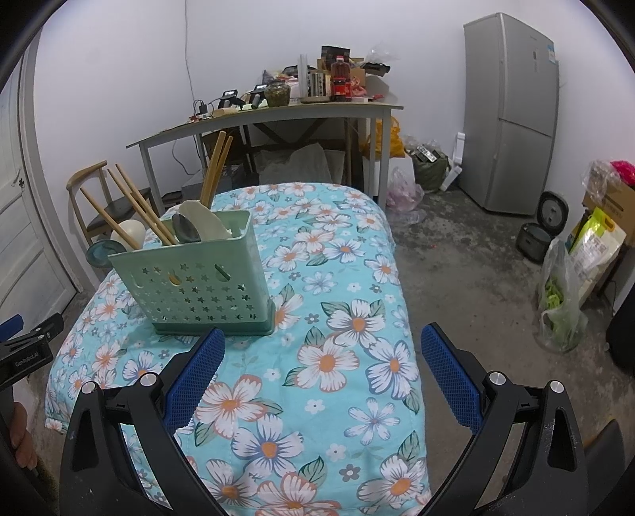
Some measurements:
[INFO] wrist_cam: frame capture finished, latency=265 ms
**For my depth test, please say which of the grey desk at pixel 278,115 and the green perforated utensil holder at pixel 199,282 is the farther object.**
grey desk

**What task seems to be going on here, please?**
Possibly handling kitchen utensils in a basket

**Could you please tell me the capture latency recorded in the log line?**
The recorded capture latency is 265 ms.

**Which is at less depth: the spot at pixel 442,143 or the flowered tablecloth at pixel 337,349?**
flowered tablecloth at pixel 337,349

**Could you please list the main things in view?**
I can see a green basket of utensils on a table with a floral cloth, a grey desk with items on it, a wooden chair, a fridge, several bags and a black bin.

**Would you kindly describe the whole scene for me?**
A table with a light blue floral cloth stands in a room with white walls and a bare grey floor, and a green basket of utensils sits on it. Behind it are a cluttered grey desk, a wooden chair and a grey fridge, with bags and a black bin to the right. Black gripper jaws with blue pads reach in from the bottom of the view.

